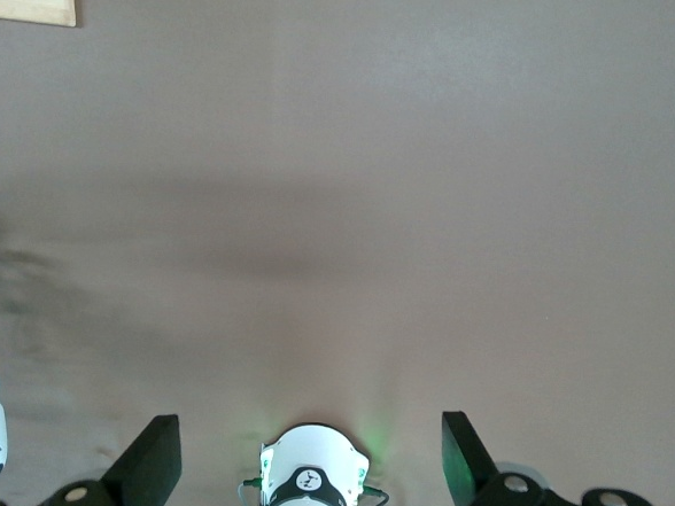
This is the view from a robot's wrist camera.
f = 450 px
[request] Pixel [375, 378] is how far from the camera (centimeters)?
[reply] 71.6 centimeters
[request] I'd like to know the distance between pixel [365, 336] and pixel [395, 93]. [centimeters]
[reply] 36.0 centimeters
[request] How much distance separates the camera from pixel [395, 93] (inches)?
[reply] 23.0 inches
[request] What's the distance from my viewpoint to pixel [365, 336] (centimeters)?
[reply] 69.5 centimeters
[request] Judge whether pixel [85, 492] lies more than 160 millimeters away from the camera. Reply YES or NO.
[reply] NO
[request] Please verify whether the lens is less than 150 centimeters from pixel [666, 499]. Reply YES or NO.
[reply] YES
